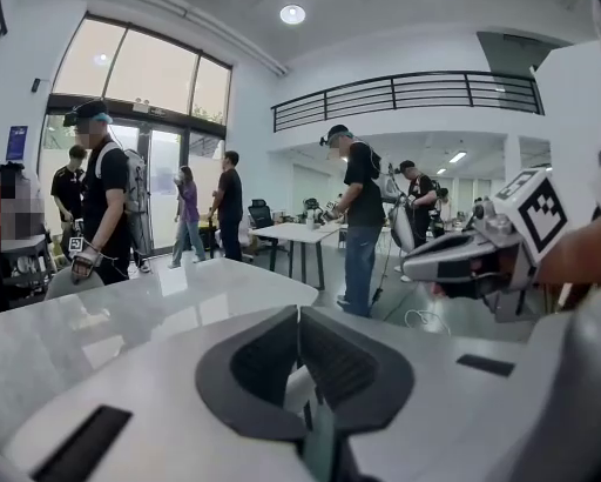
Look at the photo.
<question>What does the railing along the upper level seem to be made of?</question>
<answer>The railing seems to be made of metal.</answer>
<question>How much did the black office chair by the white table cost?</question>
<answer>Can't tell from the photo.</answer>
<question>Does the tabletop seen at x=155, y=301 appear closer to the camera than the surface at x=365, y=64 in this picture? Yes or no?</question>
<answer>yes</answer>
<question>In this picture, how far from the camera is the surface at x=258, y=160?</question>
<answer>4.19 m</answer>
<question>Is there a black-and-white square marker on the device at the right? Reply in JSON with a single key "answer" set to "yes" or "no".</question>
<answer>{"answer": "yes"}</answer>
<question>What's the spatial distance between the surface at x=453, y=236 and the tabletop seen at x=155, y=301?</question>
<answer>0.82 m</answer>
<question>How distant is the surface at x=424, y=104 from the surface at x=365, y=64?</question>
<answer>1.65 m</answer>
